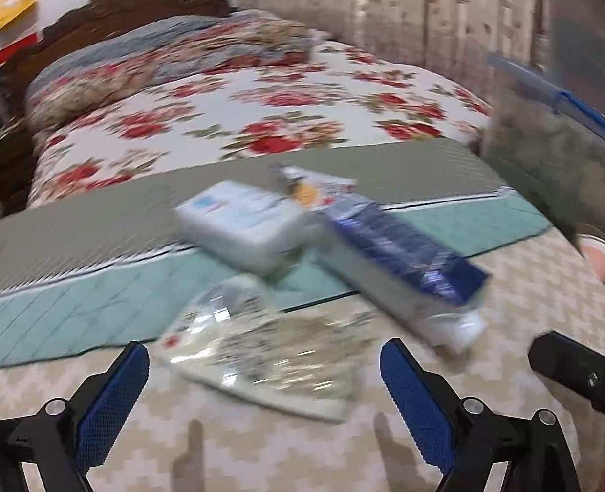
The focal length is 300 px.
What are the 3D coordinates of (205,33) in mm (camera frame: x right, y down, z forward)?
(-499, -1216, 1319)

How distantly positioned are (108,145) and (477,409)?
0.776 m

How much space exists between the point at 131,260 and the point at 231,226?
9.7 centimetres

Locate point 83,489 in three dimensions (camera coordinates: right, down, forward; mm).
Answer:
(-40, 47, 31)

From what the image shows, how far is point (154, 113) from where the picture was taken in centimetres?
73.1

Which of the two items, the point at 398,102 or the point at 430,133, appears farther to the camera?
the point at 398,102

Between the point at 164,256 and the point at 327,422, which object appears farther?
the point at 164,256

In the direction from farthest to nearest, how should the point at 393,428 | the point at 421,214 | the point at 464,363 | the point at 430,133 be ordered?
the point at 430,133
the point at 421,214
the point at 464,363
the point at 393,428

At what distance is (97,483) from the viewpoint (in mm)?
94

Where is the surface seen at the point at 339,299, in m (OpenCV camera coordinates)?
(0.026, 0.037, 0.208)

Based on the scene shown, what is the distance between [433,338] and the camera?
0.173 meters

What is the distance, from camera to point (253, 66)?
1134 millimetres

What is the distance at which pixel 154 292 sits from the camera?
7.83 inches

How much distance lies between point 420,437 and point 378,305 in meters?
0.133

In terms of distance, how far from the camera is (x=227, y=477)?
0.115 metres

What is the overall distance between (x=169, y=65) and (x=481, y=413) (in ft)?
4.467

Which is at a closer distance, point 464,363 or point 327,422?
point 327,422

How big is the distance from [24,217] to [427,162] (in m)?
0.560

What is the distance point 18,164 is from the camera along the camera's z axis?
99.5 cm

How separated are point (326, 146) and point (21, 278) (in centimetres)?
51.4

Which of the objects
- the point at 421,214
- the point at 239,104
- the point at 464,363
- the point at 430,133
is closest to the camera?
the point at 464,363

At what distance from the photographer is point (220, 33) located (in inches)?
50.50

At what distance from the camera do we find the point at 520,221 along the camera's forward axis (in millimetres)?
311
